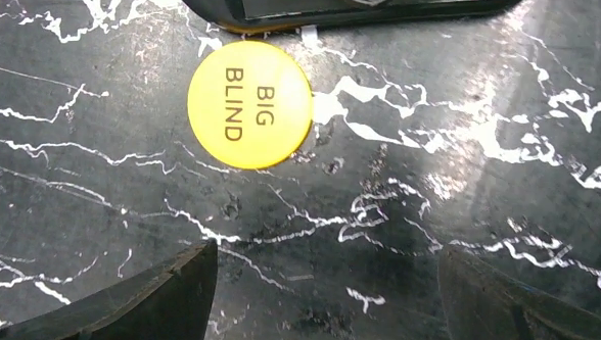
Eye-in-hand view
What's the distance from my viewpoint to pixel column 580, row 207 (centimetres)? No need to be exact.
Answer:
17cm
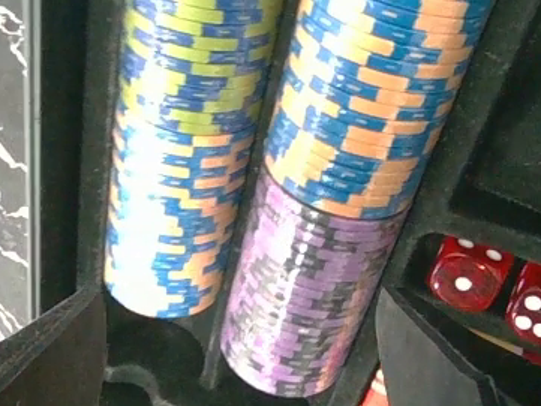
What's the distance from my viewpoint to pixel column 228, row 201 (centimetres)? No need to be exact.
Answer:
18cm
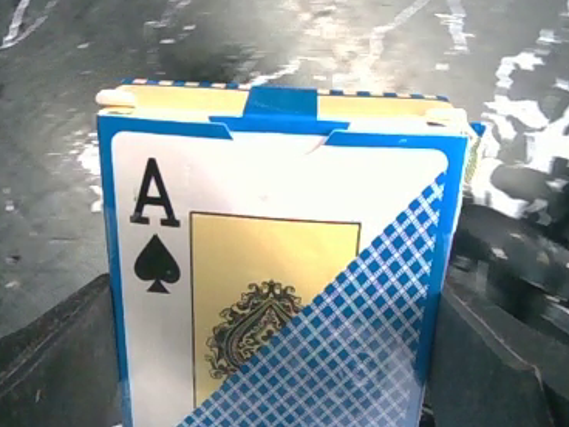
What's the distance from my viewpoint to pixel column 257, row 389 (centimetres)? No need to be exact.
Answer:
14cm
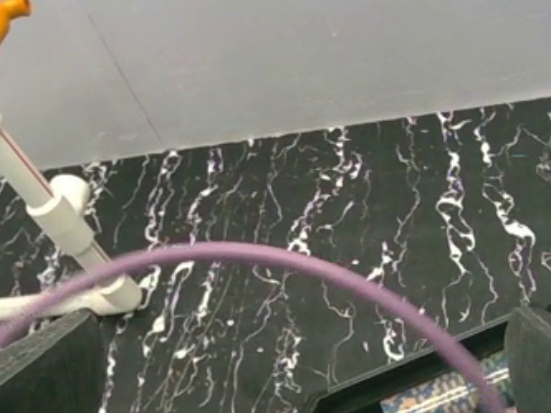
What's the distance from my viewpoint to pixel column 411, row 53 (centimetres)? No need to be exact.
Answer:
75cm
